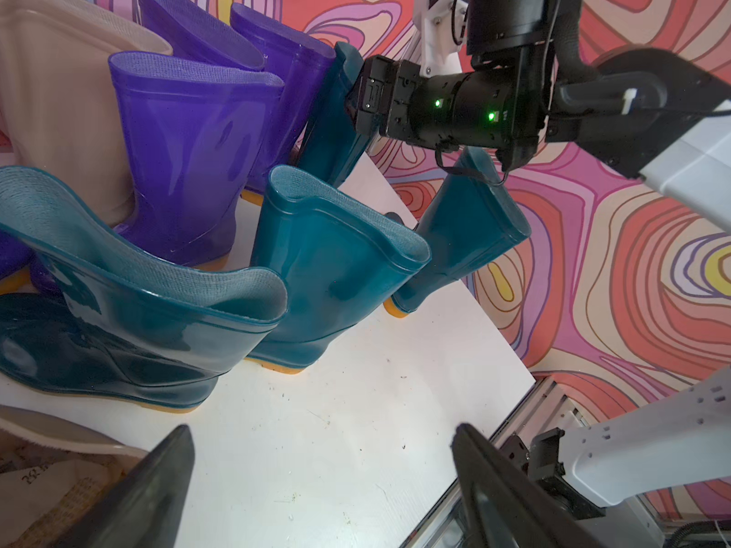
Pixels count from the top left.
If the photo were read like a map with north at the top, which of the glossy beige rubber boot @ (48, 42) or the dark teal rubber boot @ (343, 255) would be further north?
the glossy beige rubber boot
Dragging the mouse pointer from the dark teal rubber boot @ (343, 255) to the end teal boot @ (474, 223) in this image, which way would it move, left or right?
right
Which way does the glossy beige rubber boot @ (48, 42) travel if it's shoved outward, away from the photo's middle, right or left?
left
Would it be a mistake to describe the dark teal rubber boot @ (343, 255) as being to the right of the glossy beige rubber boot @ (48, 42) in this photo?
no
